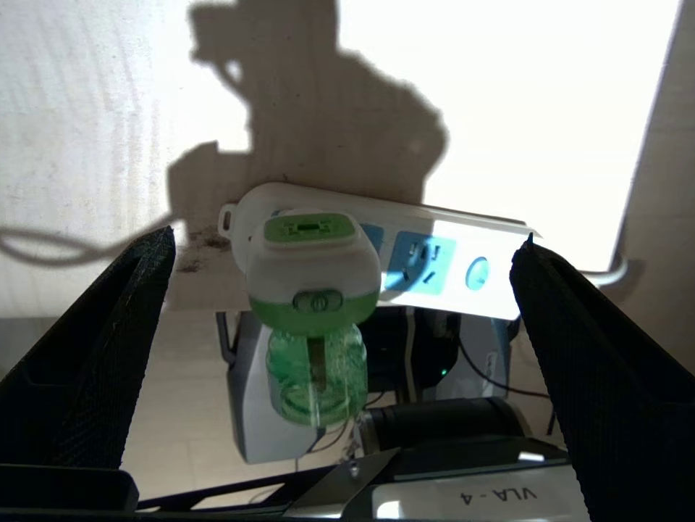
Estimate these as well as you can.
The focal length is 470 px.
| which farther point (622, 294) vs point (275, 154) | Point (622, 294) |
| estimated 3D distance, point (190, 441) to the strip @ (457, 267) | 105.3 cm |
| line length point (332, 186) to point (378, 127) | 4.0 cm |
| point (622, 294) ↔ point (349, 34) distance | 118.6 cm |
